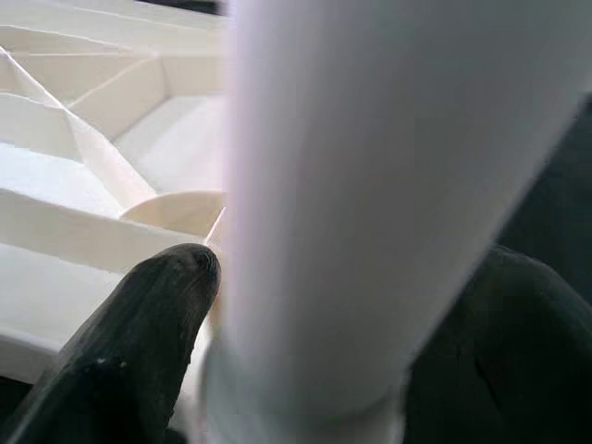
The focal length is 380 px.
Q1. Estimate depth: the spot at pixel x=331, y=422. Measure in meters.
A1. 0.067

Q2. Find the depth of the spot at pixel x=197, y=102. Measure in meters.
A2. 0.266

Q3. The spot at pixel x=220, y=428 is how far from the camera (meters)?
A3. 0.075

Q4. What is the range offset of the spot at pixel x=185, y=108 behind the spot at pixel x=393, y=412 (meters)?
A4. 0.182

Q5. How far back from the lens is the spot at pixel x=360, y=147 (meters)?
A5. 0.048

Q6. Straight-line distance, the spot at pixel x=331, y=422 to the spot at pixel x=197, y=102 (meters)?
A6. 0.244

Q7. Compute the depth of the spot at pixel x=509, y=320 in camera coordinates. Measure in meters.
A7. 0.067

